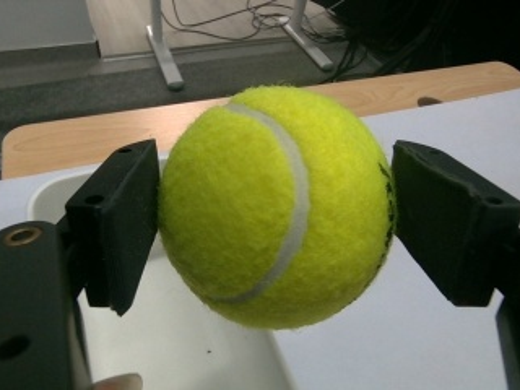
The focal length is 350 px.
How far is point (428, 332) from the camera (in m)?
0.269
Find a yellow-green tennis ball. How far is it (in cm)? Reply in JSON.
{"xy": [277, 207], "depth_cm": 8.0}
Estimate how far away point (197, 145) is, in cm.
9.2
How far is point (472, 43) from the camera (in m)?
1.341
